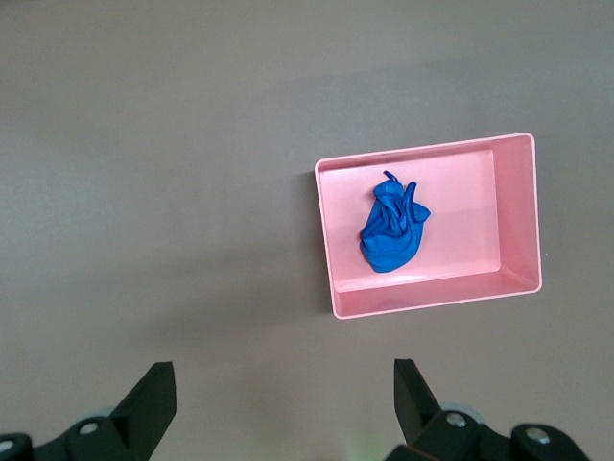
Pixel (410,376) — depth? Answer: approximately 132 mm
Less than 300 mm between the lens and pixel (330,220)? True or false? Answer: false
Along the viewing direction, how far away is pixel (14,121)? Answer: approximately 607 mm
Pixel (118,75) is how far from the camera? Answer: approximately 600 mm
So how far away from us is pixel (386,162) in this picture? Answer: approximately 620 mm
